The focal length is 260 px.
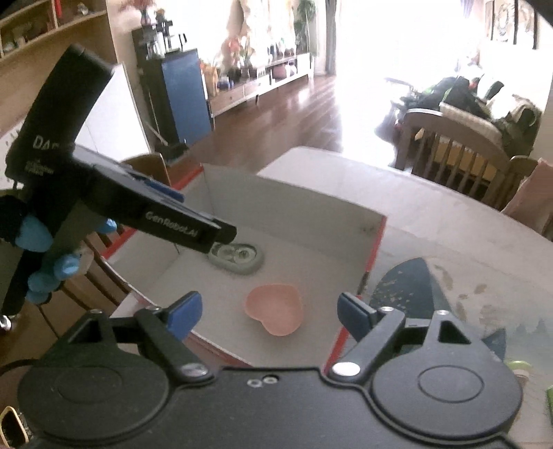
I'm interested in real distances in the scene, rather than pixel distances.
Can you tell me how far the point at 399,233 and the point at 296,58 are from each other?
3703 mm

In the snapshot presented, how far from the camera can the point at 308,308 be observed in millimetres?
330

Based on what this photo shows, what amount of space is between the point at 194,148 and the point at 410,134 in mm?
1884

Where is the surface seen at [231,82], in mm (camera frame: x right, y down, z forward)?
(-436, -1652, 2376)

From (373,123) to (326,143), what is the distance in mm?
756

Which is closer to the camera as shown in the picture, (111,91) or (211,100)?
(111,91)

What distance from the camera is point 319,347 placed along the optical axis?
0.955ft

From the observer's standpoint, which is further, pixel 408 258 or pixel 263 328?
pixel 408 258

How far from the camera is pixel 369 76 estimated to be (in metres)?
3.632

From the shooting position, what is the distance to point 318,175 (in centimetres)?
52.9

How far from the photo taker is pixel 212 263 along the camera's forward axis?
0.386 metres

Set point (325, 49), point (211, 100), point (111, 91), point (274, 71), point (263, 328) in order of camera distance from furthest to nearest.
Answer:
point (325, 49), point (274, 71), point (211, 100), point (111, 91), point (263, 328)

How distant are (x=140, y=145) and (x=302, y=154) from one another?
1641 millimetres

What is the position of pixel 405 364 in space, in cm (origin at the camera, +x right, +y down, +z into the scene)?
(3.5, 3.3, 5.5)

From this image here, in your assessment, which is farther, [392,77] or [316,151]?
[392,77]

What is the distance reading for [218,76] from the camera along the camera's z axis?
2.342 m

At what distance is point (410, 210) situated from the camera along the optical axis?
1.457ft

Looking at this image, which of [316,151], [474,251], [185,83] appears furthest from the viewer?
[185,83]

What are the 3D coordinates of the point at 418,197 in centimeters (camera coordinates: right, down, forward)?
(30.1, -8.1, 46.5)

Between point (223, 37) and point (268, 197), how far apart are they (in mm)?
2909

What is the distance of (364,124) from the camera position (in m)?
2.370

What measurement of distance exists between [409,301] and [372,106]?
10.341ft

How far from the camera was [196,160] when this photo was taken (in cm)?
204.4
